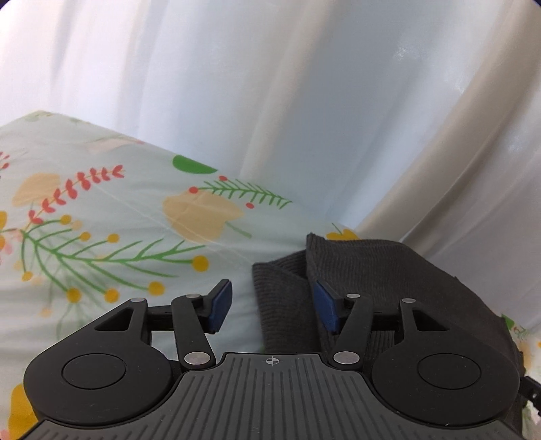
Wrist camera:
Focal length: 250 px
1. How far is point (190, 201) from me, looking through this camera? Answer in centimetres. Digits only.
23.6
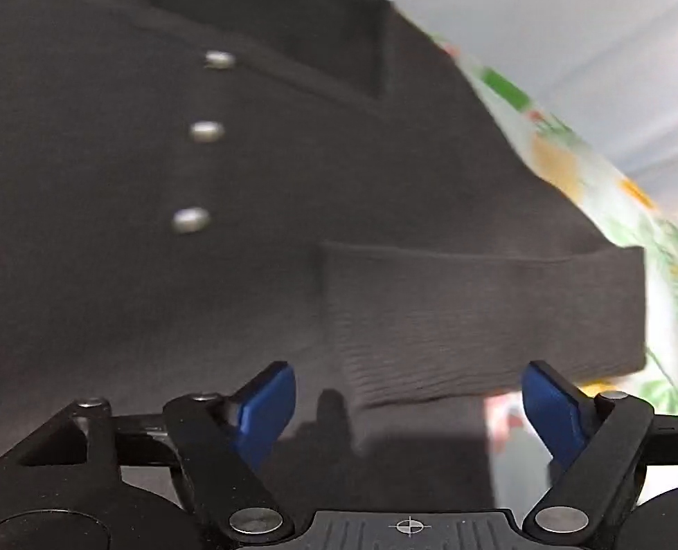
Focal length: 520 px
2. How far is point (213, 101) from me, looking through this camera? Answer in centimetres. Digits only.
24.3
